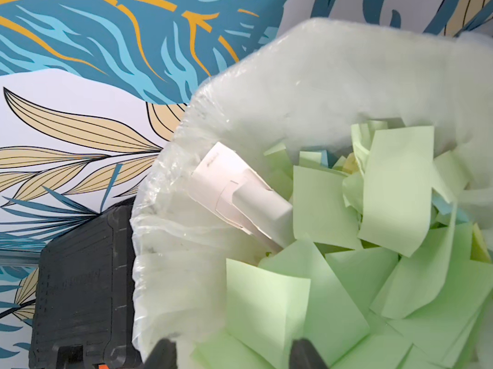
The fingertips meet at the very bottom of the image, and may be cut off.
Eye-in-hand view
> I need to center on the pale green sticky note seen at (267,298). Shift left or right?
right
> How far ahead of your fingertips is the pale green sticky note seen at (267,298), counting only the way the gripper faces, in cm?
8.3
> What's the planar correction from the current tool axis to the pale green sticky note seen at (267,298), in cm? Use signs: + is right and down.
[2.2, 6.5]
